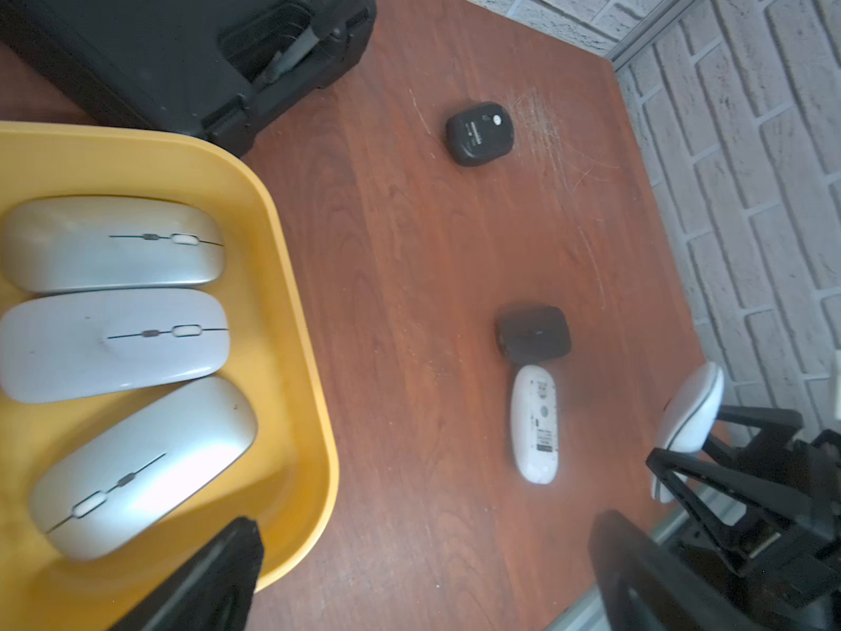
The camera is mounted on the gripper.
fingertip-to-black case at <159, 64> lateral offset (cm; count left as positive): 16.6
the white mouse at <92, 343> offset left or right of the gripper (cm; use signs: + is left): 19.3
forward reach from the jaw tips to the white mouse at <92, 343> (cm): 11.4
the black case at <159, 64> forward separation from the gripper tips along the gripper's axis (cm): 19.8
